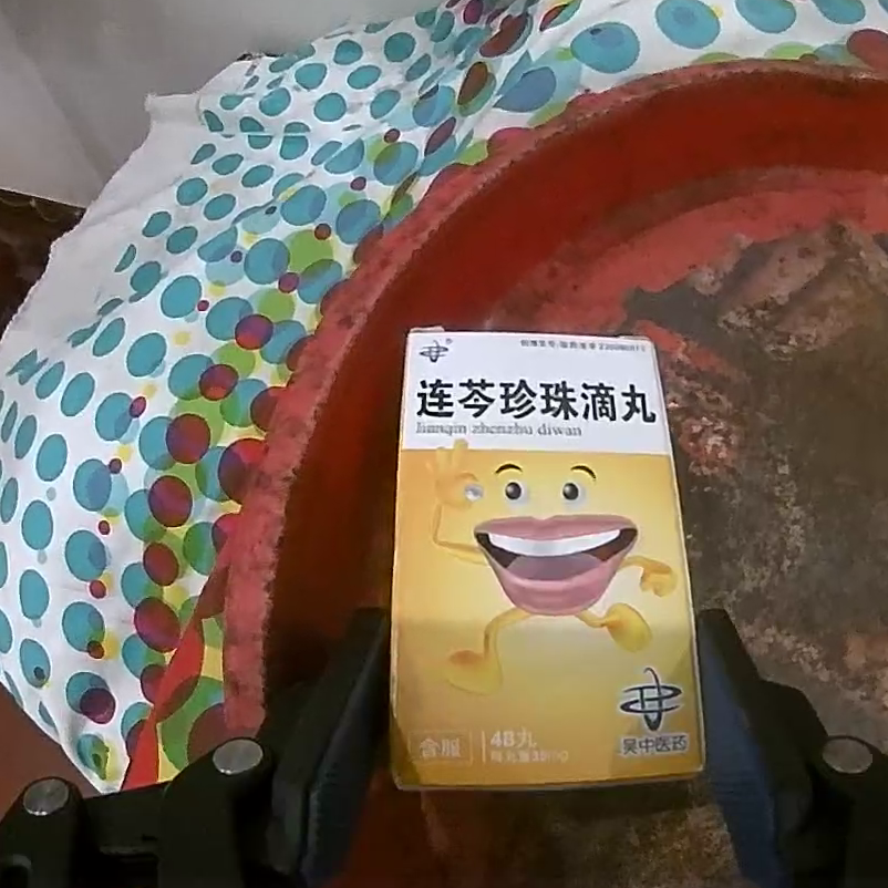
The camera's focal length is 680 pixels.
Would you say the yellow medicine box is wider than 4.1 in?
=> no
